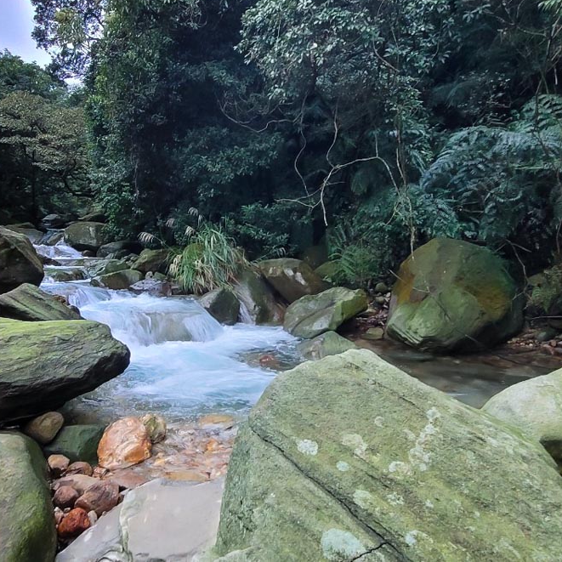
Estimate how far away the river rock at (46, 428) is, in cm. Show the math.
Edge pixels: (60, 412), (38, 443)
Real size ≈ 26.0 cm
Size in the image = √((60 − 38)² + (443 − 412)²) = 38 px
Focal length ≈ 440 px
Distance from the camera = focal length × real size / size in the image = 440 × 26.0 / 38 = 301.1 cm
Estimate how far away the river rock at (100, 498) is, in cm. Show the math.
Edge pixels: (85, 509), (117, 484)
Real size ≈ 21.5 cm
Size in the image = √((117 − 85)² + (509 − 484)²) = 41 px
Distance from the camera = focal length × real size / size in the image = 440 × 21.5 / 41 = 230.7 cm
